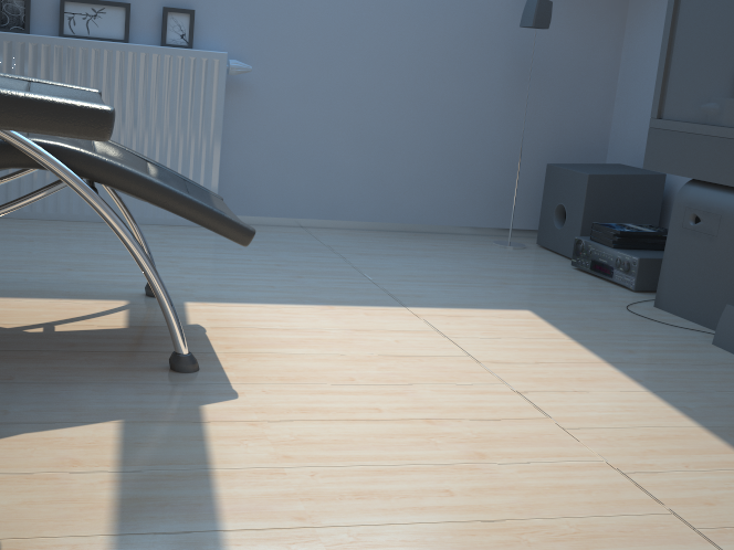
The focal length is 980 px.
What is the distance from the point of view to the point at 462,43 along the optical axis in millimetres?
4791

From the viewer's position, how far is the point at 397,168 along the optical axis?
484cm

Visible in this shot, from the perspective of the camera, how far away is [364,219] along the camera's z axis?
15.9 feet

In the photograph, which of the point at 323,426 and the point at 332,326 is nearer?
the point at 323,426

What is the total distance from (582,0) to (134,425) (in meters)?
3.69

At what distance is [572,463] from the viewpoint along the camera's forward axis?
2105mm

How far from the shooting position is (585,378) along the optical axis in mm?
2732

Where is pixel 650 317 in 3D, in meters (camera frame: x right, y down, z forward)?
(1.01, 0.15, 3.56)

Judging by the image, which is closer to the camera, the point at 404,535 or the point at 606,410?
the point at 404,535

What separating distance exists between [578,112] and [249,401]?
3298mm

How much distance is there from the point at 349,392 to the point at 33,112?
49.0 inches

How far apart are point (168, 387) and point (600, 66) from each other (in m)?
3.46

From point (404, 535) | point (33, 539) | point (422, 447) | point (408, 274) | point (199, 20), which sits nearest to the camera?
point (33, 539)

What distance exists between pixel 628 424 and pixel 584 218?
221 cm

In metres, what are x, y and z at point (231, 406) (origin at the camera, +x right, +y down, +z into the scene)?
(-0.31, 0.30, 2.22)

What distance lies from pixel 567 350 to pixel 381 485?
126 centimetres

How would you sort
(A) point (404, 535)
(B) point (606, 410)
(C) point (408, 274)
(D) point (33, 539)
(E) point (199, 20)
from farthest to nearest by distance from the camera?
(E) point (199, 20) > (C) point (408, 274) > (B) point (606, 410) > (A) point (404, 535) > (D) point (33, 539)

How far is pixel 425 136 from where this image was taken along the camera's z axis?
15.9 ft

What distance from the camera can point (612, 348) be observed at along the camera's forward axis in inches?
121

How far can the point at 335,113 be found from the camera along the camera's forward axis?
15.4ft

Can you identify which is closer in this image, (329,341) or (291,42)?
(329,341)

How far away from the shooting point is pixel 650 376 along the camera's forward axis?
9.24 feet

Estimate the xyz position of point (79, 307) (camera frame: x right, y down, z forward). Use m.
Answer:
(-0.87, 0.10, 2.92)
